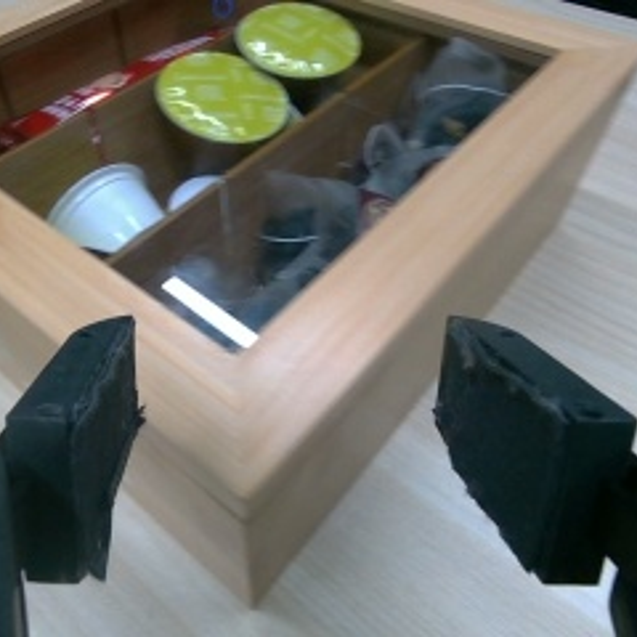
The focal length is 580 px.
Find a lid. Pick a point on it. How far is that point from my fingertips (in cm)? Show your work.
Where the fingertips would meet: at (283, 351), depth ≈ 11.2 cm
Lid: at (295, 38), depth ≈ 25.0 cm
Forward = object depth − fingertip depth = 25.0 − 11.2 = 13.8 cm
Right of the fingertips ≈ 1.6 cm
Down from the fingertips ≈ -12.8 cm
Straight-line distance = √(forward² + right² + down²) = √(13.8² + 1.6² + (-12.8)²) = 18.9 cm
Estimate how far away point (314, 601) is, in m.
0.175
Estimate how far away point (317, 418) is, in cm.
11.8
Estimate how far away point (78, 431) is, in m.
0.067
